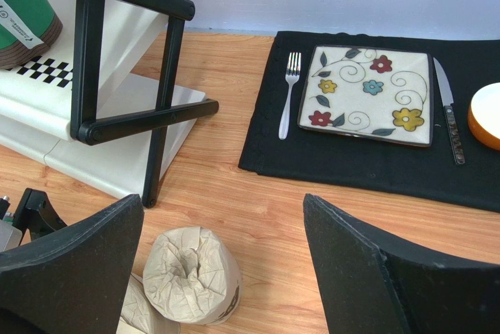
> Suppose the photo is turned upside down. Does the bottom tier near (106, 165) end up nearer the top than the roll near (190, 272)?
no
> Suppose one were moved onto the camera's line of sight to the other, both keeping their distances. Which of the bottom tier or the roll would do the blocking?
the roll
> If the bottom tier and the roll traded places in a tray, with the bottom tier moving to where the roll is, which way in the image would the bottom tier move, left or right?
right
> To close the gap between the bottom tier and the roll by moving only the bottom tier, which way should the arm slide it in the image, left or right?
right
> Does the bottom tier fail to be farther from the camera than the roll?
no
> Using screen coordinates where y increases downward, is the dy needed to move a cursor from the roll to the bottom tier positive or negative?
negative
